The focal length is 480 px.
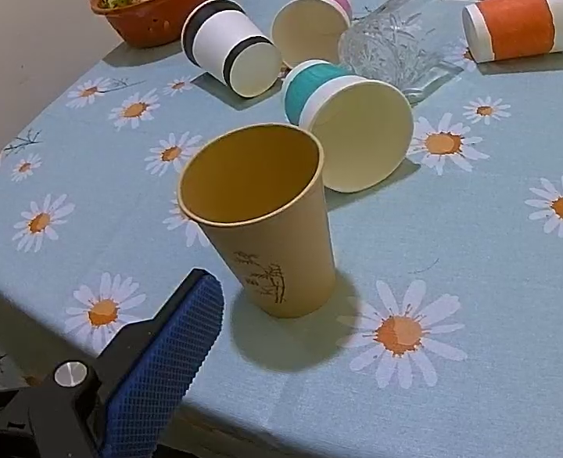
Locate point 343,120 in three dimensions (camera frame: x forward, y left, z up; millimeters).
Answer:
(284, -37, 66)

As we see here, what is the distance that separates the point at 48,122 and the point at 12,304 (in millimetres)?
252

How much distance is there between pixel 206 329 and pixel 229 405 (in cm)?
14.0

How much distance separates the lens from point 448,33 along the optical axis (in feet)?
1.43

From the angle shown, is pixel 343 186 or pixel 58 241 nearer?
pixel 343 186

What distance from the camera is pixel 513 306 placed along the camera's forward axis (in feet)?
0.76

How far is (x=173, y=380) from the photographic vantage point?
0.325 ft

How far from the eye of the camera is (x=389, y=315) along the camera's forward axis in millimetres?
250

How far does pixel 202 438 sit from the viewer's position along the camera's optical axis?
0.901ft

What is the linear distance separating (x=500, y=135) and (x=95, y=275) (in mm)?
311

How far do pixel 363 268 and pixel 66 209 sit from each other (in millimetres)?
258

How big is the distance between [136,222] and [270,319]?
0.14 m

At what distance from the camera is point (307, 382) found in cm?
23.6

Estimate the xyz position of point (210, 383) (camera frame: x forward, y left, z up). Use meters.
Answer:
(0.249, 0.041, -0.083)

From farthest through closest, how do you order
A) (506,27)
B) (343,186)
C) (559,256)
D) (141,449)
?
(506,27), (343,186), (559,256), (141,449)

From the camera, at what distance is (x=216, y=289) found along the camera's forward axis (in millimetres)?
121

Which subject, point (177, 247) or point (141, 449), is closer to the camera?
point (141, 449)

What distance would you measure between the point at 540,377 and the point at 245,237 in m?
0.15

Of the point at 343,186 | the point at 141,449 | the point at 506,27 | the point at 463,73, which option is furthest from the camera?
the point at 463,73

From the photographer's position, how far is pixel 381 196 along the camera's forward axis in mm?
310

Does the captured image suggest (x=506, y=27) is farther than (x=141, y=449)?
Yes

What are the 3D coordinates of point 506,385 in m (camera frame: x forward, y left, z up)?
(0.204, -0.102, -0.079)

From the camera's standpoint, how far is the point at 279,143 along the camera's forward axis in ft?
0.79
